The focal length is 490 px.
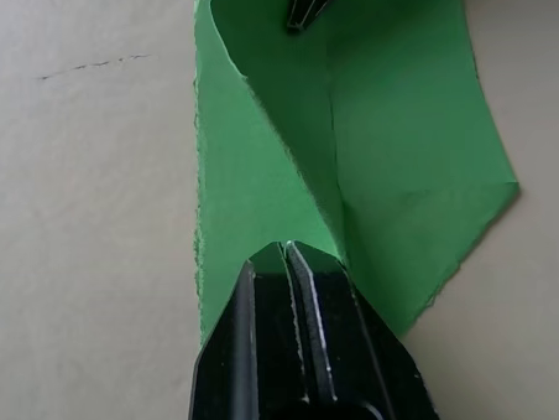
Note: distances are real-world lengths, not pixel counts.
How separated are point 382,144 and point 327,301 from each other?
0.06 meters

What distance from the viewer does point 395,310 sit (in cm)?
9.9

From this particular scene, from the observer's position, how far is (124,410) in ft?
0.29

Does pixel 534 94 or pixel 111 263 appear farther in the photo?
pixel 534 94

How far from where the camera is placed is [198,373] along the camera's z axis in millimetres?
62

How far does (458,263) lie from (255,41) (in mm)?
74

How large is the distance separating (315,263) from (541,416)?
50 millimetres

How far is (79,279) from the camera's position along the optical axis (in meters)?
0.10

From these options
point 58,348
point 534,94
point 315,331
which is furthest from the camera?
point 534,94

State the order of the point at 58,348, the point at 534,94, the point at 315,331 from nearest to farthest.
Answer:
the point at 315,331 < the point at 58,348 < the point at 534,94

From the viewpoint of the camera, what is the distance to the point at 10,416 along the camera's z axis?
9.0cm

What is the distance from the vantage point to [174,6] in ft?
0.46

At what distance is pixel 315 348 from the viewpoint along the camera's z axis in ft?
0.21

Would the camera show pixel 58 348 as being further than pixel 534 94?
No

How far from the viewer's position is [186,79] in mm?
128

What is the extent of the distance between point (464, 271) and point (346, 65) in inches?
2.42

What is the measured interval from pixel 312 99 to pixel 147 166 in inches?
1.72

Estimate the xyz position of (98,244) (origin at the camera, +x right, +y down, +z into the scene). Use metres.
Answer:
(-0.040, 0.008, 0.105)

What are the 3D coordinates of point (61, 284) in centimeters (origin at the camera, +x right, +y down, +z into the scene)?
(-4.7, 1.6, 10.2)

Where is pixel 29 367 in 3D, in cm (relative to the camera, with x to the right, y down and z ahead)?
(-5.1, 3.2, 9.4)

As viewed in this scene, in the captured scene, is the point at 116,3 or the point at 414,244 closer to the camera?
the point at 414,244

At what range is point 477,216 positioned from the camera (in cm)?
10.8

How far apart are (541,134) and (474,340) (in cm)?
5.3
